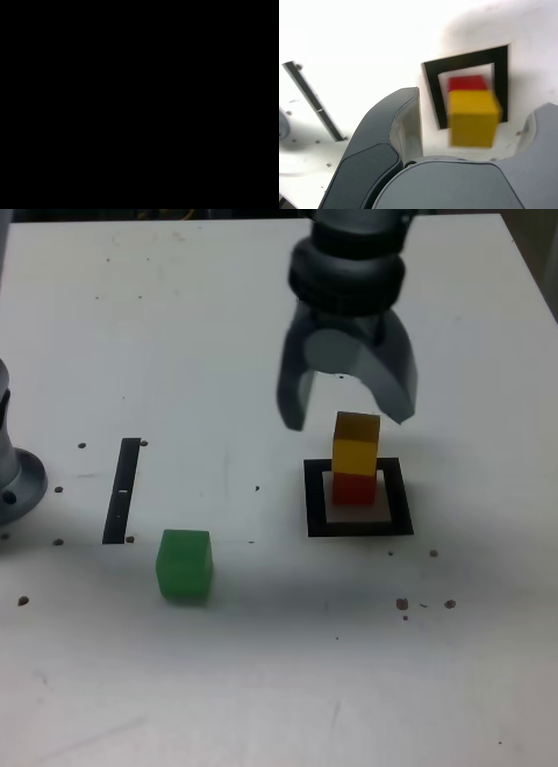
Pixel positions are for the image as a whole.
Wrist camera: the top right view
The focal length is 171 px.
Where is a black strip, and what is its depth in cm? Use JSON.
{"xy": [314, 101], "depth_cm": 26.3}
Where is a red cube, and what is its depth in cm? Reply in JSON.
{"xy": [467, 83], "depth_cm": 19.0}
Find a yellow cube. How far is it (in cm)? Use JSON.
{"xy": [472, 118], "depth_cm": 14.5}
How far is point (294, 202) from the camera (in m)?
0.48
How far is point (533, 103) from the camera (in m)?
0.21
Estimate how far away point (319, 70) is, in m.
0.23
